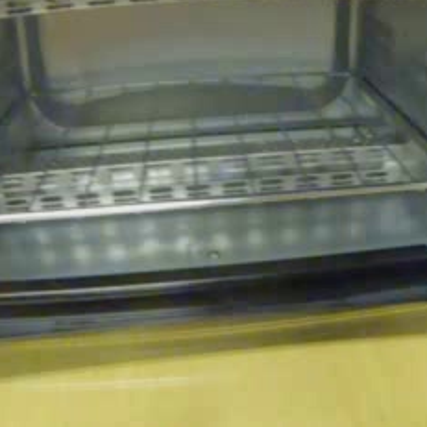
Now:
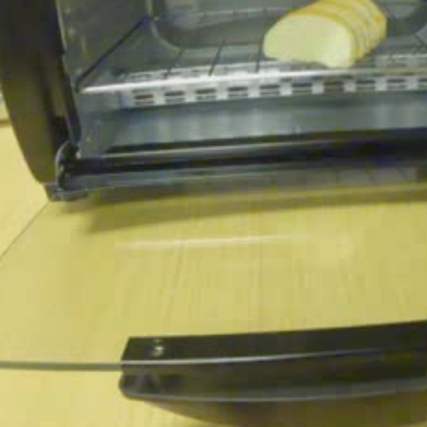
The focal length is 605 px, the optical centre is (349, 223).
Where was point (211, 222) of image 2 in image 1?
[99, 370]
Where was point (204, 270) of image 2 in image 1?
out of view
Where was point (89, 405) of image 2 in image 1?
out of view
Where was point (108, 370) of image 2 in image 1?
out of view
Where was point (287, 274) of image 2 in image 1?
out of view
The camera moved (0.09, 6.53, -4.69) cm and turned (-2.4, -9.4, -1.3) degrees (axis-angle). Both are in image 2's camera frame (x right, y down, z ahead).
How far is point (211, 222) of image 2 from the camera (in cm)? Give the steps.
Match in image 1: (99, 370)
Lens distortion: too large to triangulate
Estimated depth ≈ 32.0 cm
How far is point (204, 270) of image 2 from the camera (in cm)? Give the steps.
Match in image 1: out of view, so can't triangulate
Estimated depth ≈ 28.6 cm
